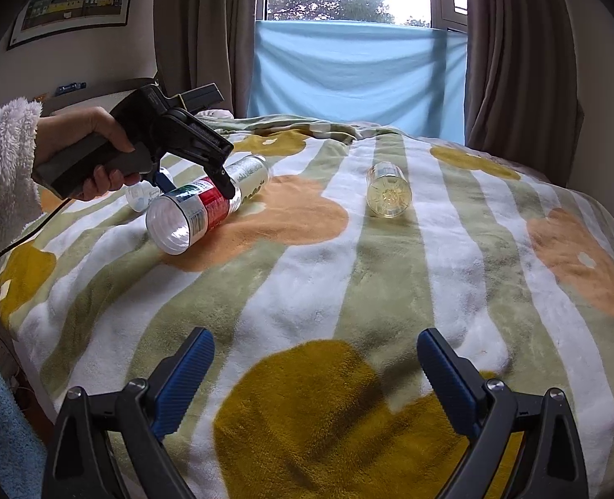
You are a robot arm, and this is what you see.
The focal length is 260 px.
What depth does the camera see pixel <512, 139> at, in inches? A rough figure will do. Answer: about 30 in
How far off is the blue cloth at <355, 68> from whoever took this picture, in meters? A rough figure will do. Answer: about 0.96 m
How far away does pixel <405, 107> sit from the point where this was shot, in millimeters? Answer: about 1002 mm
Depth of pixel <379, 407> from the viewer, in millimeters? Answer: about 128 mm
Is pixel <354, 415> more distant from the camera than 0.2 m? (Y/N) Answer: N
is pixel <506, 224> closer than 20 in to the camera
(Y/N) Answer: Y
